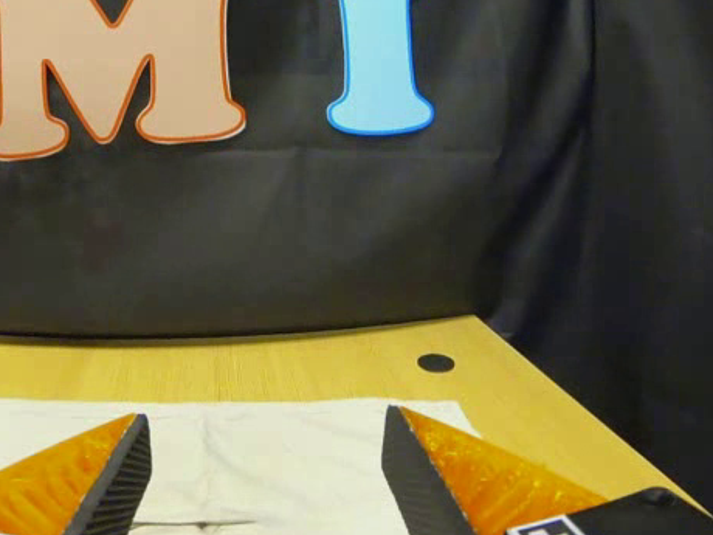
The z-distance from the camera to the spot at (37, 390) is 52.2 cm.
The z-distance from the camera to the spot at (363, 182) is 67.2 cm.
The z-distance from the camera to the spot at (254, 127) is 59.6 cm.
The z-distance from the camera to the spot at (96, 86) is 49.5 cm.
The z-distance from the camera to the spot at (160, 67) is 51.7 cm.
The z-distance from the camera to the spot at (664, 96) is 65.3 cm.
